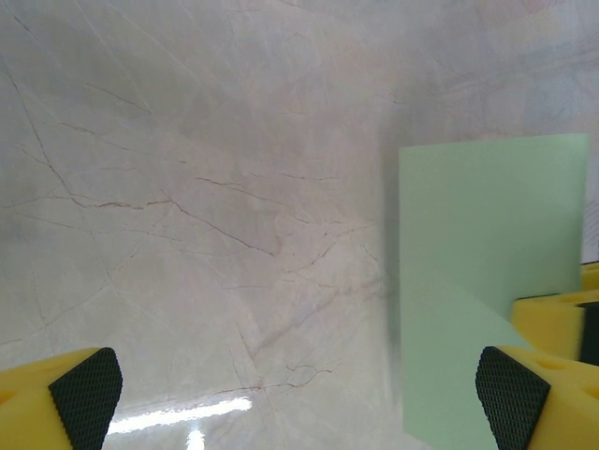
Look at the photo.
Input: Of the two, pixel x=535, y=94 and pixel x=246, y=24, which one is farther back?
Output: Pixel x=535, y=94
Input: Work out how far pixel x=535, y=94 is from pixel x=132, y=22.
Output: 17.5 inches
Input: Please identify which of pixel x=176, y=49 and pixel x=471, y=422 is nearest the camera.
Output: Pixel x=176, y=49
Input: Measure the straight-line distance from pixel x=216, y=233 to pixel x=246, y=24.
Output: 4.0 inches
